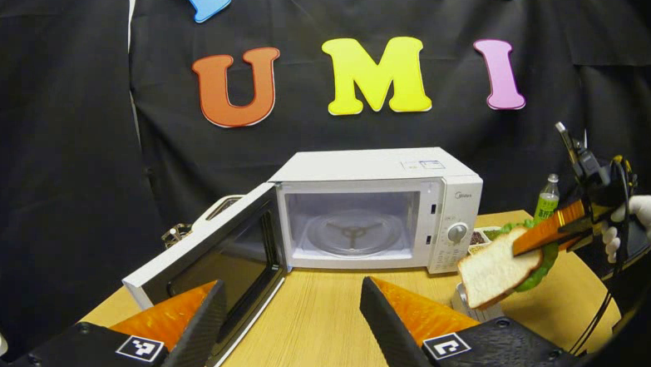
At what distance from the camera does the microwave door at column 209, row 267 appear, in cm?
roughly 28.9 cm
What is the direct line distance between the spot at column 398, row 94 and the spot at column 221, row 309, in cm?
roughly 80.5 cm
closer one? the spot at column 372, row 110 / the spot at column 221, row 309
the spot at column 221, row 309
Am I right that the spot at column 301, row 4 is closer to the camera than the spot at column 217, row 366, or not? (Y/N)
N
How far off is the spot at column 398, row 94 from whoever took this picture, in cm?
roughly 76.7 cm
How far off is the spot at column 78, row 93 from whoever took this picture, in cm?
roughly 50.1 cm
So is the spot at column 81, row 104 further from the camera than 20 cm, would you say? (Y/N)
Y
